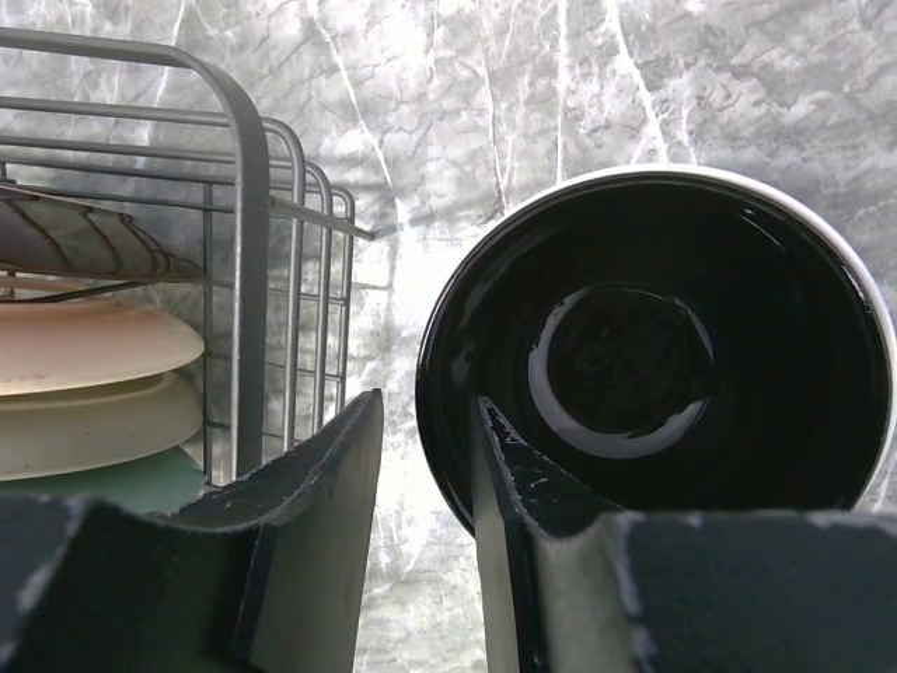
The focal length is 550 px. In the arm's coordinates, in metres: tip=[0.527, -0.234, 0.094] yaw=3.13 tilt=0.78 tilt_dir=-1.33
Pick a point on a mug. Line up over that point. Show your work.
Mug: pixel (674, 330)
Where the gripper would land: (424, 405)
Error right in the image ≈ 0.069 m
Error up in the image ≈ 0.018 m
Image right, in the arm's axes = (cos(yaw), sin(yaw)) = (cos(3.13), sin(3.13)) = (-1.000, 0.012)
Image up, in the arm's axes = (-sin(yaw), cos(yaw)) = (-0.012, -1.000)
Move = error right × image right + error up × image up = 0.069 × (-1.000, 0.012) + 0.018 × (-0.012, -1.000) = (-0.069, -0.017) m
New position = tip + move = (0.527, -0.234) + (-0.069, -0.017) = (0.458, -0.251) m
Distance to move = √((-0.069)² + (-0.017)²) = 0.071 m
Lined up already (within 0.02 m)? 0.071 ≥ 0.02, so no
